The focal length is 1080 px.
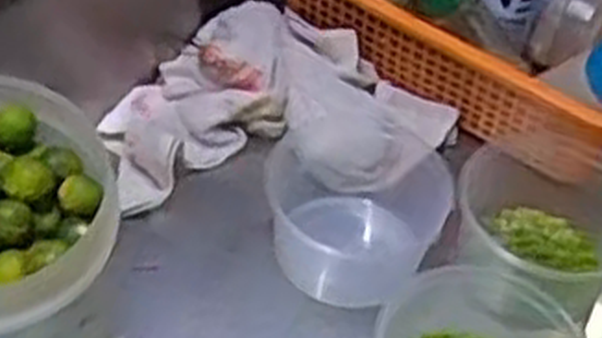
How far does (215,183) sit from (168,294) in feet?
0.332

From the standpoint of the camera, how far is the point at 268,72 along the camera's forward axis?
2.446 ft

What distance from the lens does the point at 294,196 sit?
0.716 m

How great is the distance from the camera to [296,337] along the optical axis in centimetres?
65.9

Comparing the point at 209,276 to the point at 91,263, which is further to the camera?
the point at 209,276

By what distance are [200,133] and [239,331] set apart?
0.150 metres

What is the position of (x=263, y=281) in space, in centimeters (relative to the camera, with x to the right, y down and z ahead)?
(-2.4, 7.1, 67.9)

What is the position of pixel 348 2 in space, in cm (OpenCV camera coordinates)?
(3.2, -11.4, 74.2)

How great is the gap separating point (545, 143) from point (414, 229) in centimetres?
10.9

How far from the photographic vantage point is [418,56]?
29.26 inches

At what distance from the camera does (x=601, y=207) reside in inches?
29.71

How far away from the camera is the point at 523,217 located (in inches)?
28.34

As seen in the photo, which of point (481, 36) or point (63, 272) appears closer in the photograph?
point (63, 272)

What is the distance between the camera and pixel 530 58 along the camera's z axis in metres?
0.739

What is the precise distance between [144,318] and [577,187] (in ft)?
1.014

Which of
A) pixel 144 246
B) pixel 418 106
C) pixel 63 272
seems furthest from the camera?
pixel 418 106

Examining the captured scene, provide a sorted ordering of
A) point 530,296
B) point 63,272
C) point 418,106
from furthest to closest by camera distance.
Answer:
point 418,106
point 530,296
point 63,272

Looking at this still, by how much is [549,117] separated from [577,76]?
0.033 metres

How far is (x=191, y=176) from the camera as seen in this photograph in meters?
0.730

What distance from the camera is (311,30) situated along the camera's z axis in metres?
0.772

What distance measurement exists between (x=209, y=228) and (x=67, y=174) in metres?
0.189

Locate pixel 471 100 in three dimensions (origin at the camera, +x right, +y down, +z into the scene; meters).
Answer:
(0.116, -0.047, 0.748)
